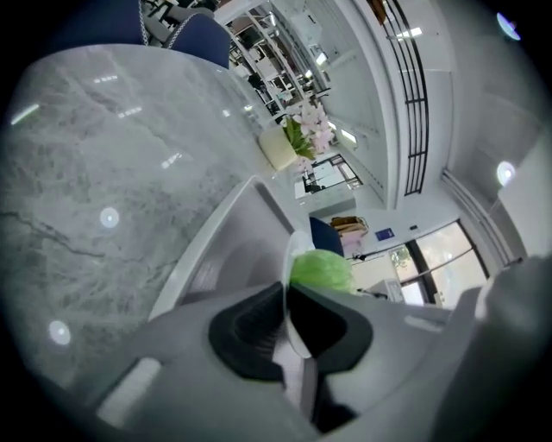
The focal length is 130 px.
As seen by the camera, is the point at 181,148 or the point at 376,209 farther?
the point at 376,209

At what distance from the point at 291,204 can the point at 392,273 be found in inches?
151.75

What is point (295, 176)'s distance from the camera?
643 mm

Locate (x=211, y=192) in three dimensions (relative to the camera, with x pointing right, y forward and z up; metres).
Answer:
(-0.083, 0.143, 0.032)

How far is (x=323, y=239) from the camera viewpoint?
92.4cm

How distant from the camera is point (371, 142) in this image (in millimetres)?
2738

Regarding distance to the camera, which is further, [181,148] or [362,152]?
[362,152]

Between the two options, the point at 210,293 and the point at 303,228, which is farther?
the point at 303,228

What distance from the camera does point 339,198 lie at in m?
3.987

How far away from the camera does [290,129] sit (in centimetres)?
28.9

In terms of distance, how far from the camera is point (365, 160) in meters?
3.719

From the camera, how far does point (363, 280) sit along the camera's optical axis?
285.3 cm

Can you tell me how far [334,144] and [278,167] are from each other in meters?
6.313

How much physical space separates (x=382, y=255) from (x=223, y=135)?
409.7cm

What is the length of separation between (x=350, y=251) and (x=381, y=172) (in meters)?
2.321

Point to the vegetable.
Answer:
(322, 269)

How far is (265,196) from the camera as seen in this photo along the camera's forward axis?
223mm

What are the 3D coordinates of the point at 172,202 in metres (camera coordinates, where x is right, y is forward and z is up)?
(-0.097, 0.096, 0.016)
